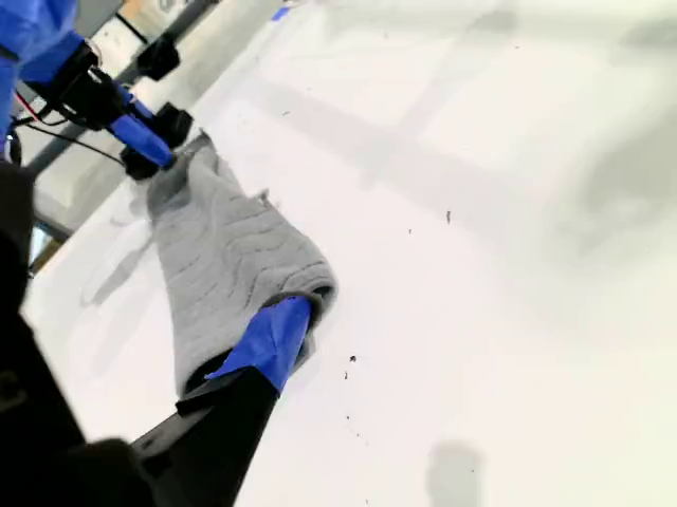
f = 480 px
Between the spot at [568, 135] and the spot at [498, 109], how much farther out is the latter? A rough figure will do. It's 0.04 meters deeper.
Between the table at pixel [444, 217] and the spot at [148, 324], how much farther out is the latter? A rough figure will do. It's 0.13 meters deeper.
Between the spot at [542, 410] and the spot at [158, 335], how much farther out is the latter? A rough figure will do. It's 0.19 meters deeper.
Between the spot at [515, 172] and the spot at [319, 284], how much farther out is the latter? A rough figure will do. It's 0.04 meters deeper.
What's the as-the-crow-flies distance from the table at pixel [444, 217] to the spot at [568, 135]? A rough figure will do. That's roughly 0.07 meters.
